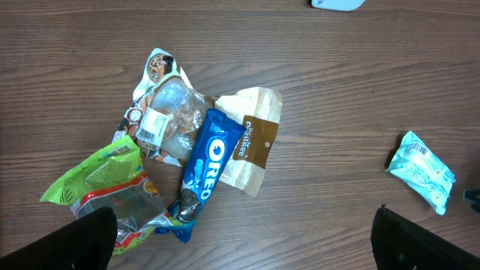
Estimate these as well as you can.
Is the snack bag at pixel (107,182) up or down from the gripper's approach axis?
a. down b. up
a.
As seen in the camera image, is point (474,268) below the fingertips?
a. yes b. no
a.
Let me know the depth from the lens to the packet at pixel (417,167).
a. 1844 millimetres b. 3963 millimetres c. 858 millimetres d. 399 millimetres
d.
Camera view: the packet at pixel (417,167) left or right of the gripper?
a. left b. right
b.
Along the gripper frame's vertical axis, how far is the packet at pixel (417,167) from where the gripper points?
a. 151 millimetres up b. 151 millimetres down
b.
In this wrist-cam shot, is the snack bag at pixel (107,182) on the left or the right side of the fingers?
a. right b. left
b.
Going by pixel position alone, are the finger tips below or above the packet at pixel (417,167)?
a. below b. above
a.
